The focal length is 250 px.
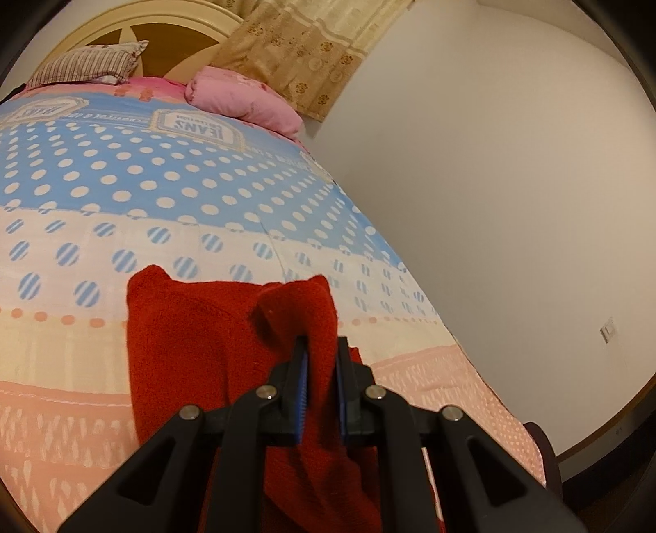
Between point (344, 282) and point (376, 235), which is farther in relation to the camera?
point (376, 235)

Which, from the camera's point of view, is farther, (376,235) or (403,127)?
(403,127)

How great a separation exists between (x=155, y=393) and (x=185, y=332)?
4.4 centimetres

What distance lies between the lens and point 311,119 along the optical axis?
58.87 inches

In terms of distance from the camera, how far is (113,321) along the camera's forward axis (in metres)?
0.169

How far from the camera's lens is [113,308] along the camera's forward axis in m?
0.175

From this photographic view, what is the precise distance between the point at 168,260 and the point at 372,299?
1.073ft

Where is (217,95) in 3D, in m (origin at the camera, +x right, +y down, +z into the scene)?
(-0.412, -0.745, 0.744)

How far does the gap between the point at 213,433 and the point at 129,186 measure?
15.39 inches

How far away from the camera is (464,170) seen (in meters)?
1.204

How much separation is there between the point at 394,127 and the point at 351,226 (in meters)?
1.405

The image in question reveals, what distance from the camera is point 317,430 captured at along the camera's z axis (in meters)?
0.093

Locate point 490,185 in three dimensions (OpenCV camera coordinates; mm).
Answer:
(954, -535, 1094)

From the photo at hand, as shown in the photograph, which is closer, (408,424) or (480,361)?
(408,424)

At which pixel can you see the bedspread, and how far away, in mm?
(123, 213), 247 mm

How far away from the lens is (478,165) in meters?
1.133

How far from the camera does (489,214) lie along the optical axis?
44.05 inches

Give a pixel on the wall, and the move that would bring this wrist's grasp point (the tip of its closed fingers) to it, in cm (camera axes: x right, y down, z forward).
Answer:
[513, 185], offset (104.6, -55.4, 86.2)

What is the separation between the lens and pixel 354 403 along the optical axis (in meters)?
0.076
